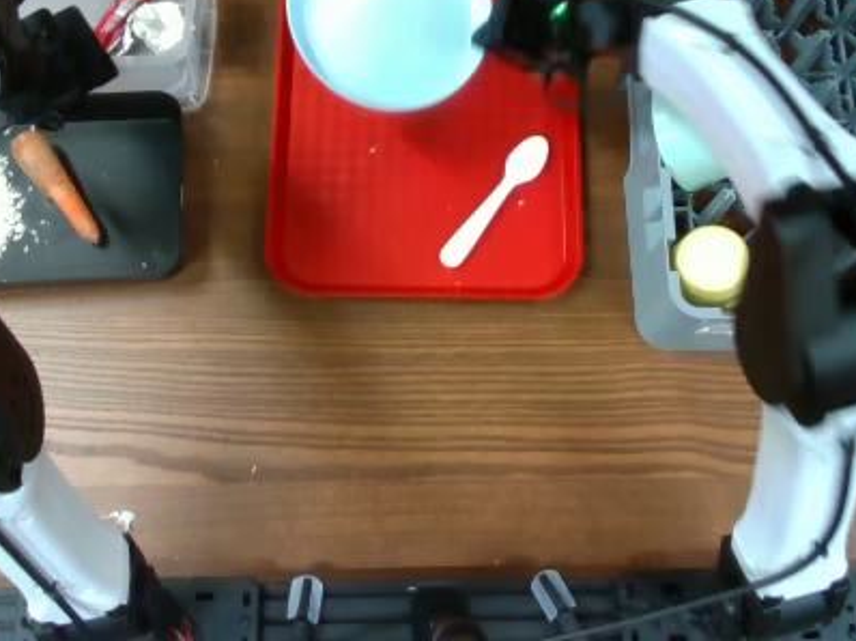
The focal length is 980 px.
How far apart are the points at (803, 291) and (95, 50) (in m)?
0.564
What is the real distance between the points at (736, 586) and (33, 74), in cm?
62.5
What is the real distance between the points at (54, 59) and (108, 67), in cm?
4.3
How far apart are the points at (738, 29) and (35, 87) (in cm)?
49.3
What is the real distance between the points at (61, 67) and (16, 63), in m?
0.100
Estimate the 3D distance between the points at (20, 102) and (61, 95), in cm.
3.6
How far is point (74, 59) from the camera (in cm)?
76.3
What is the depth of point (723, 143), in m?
0.579
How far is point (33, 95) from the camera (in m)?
0.736
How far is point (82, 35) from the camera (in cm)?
78.5
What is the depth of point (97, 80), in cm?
78.5
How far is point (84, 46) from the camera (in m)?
0.785
